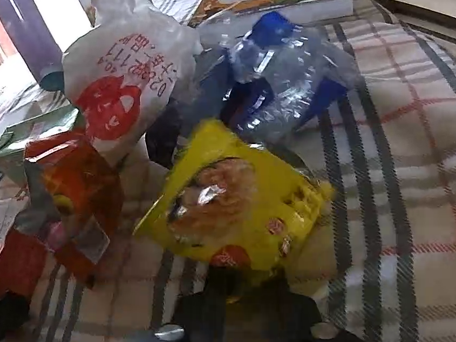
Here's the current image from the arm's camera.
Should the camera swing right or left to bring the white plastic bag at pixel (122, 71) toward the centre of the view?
left
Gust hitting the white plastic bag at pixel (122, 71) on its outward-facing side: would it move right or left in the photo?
right
